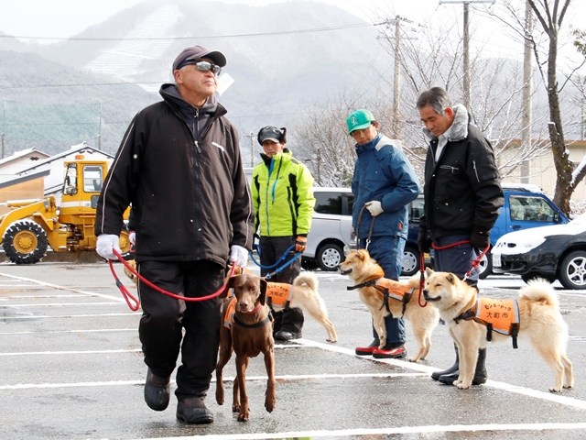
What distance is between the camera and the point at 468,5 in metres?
26.8

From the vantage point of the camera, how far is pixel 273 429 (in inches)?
204

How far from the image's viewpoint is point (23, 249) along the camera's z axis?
2395 cm

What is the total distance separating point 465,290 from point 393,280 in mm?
1715

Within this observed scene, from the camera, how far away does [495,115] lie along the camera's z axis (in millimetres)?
26891

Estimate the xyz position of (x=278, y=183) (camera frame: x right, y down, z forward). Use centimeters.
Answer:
(-15, -37, 904)

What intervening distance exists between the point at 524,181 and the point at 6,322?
23252 millimetres

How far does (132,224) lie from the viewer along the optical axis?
18.0 ft

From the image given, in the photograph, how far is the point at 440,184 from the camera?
22.2 feet

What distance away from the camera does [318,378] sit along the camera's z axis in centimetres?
688

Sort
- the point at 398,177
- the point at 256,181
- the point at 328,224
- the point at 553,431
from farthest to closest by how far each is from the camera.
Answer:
the point at 328,224, the point at 256,181, the point at 398,177, the point at 553,431

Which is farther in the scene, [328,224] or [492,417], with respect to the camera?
[328,224]

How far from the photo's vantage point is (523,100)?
87.7 feet

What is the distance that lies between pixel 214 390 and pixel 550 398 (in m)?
2.40

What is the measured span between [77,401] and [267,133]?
3.86 meters

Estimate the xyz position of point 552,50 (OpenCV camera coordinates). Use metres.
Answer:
(6.71, -4.37, 22.61)

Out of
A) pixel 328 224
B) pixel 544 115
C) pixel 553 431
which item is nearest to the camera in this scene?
pixel 553 431

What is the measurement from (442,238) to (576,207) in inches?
1268

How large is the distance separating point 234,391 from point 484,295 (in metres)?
9.40

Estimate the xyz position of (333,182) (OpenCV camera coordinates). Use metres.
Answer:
(2.01, -1.83, 43.16)

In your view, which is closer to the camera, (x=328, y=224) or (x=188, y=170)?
(x=188, y=170)

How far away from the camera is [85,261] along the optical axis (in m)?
25.6
